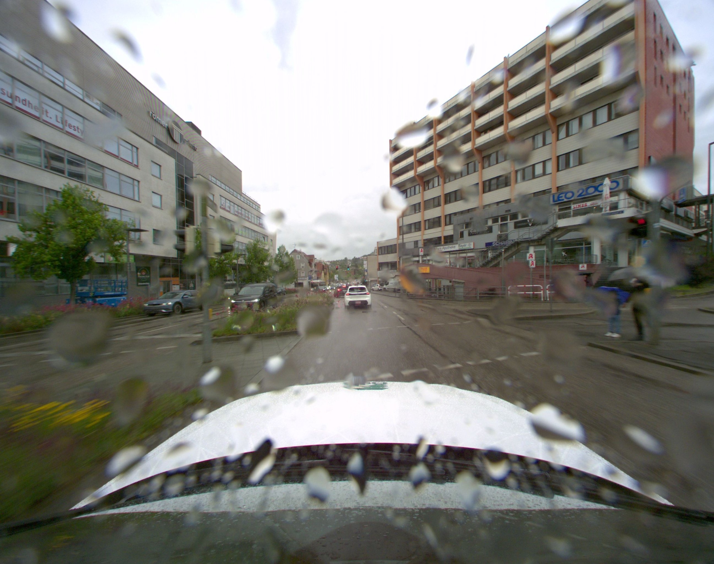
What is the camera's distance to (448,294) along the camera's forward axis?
25.8 m

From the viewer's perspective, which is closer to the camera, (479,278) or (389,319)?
(389,319)

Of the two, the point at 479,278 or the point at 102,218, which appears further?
the point at 479,278

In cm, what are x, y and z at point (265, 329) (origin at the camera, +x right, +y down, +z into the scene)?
(-292, 147, 810)

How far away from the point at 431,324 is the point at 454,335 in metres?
2.24

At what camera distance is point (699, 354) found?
4.97 meters

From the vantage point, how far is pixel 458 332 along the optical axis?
8.12m

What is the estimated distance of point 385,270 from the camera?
6211 cm

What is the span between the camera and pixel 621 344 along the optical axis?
5.90 meters

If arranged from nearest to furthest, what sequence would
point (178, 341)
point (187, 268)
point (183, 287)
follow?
point (178, 341) < point (187, 268) < point (183, 287)

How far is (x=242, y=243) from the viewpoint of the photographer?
54.1 meters

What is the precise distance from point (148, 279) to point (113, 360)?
32.9m

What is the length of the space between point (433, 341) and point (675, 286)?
25.1 m

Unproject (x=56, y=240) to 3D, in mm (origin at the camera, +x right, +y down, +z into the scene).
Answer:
(-19277, -2514, 16836)

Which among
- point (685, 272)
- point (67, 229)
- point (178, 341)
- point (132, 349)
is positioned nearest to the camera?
point (132, 349)

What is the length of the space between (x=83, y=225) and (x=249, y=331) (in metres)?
18.8

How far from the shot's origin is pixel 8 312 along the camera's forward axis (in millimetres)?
19300

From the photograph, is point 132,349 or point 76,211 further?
point 76,211

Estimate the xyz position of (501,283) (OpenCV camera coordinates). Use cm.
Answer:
(1162, 23, 2224)

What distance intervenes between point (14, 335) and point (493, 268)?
31.0m

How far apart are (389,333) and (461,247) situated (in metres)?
32.6

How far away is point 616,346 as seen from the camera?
5820 mm

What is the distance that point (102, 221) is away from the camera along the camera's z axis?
18.0m
